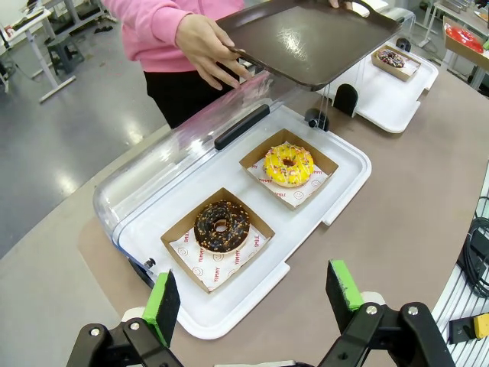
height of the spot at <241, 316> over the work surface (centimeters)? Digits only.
2.1
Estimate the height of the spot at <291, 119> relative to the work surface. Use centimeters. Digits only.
2.1
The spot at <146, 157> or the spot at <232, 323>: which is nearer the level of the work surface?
spot at <232, 323>
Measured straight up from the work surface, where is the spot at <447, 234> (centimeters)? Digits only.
0.0
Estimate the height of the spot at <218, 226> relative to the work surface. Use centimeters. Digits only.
3.0
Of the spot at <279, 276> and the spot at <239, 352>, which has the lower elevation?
spot at <239, 352>
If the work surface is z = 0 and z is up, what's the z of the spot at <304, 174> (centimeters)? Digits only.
3.2
